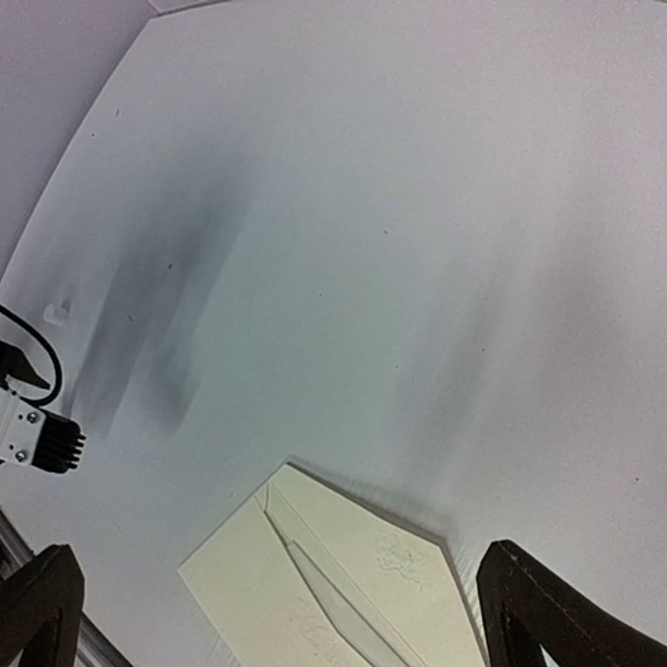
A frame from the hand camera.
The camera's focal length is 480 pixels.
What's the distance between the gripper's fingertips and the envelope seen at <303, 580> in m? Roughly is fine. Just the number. 0.22
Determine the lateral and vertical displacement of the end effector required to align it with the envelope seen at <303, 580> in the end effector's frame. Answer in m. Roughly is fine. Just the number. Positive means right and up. 0.02, -0.18
